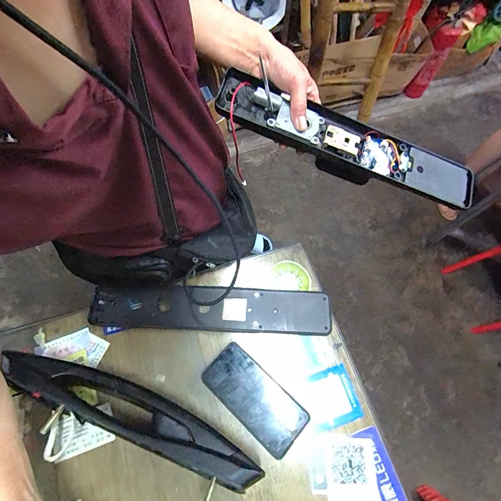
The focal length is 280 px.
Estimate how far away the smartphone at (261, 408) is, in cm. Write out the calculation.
Opposite edges: (213, 360), (295, 439)
True size parallel to the image plane: about 17.2 cm
Size in pixels = sqrt((295 - 213)^2 + (439 - 360)^2) = 114 px
Distance = focal length * true size / size in pixels = 280 * 17.2 / 114 = 42.2 cm
